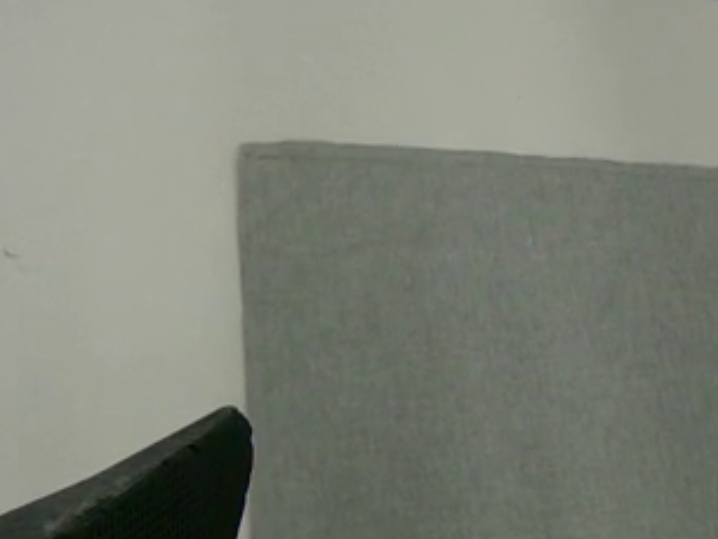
Say which is more distant from the camera: the surface at (97,184) or the surface at (165,500). I'd go with the surface at (97,184).
How far does the surface at (587,486) lie from the point of view of this shot? I'd say 518 mm.
what depth is the surface at (483,156) at Approximately 595 mm.
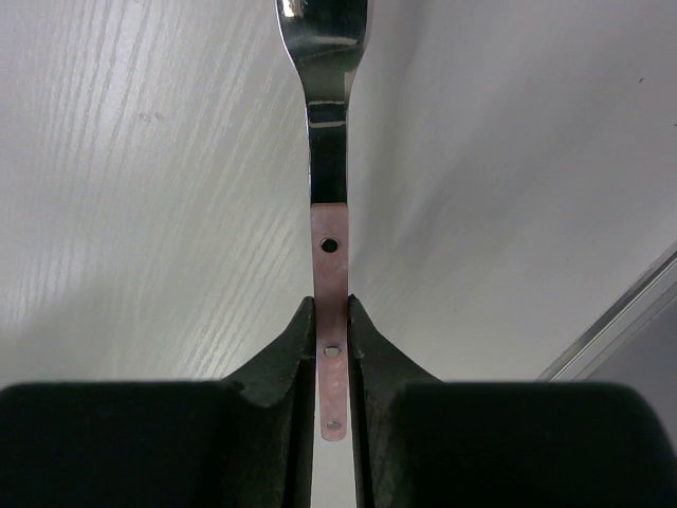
Say which is more distant from the camera: the surface at (437,386) or the surface at (303,420). I'd go with the surface at (303,420).
How far does the surface at (598,268) lie from the point of view of this shot? I'd say 166 mm.
what depth is the surface at (348,25) at Approximately 98 mm.
